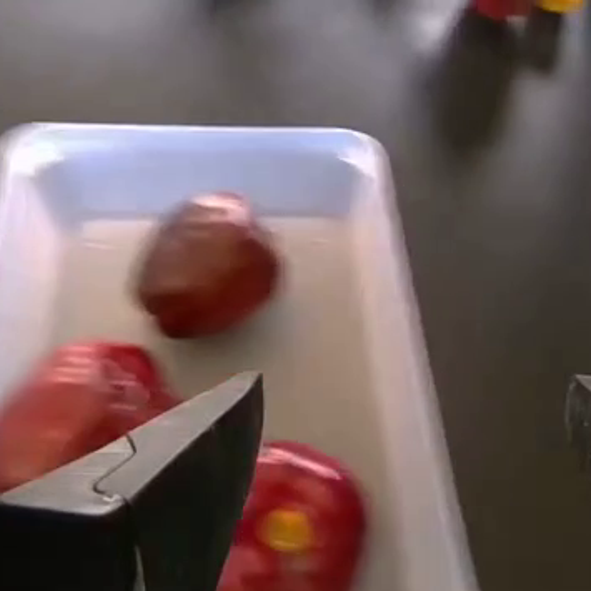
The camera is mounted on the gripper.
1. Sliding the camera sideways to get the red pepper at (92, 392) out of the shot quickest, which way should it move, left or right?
right
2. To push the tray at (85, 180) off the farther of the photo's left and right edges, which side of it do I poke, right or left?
left
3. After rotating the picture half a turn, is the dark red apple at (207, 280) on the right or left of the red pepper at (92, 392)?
left
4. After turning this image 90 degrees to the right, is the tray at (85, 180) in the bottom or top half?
top
